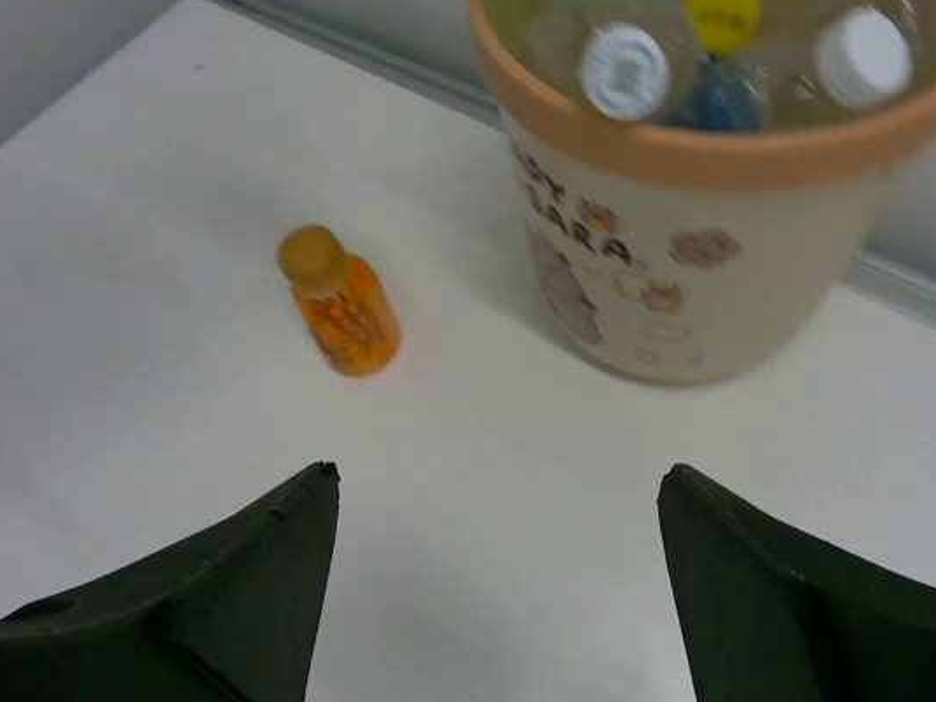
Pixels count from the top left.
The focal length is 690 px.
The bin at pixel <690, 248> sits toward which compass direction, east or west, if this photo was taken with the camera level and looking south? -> west
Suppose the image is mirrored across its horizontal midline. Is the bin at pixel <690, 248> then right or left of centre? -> right
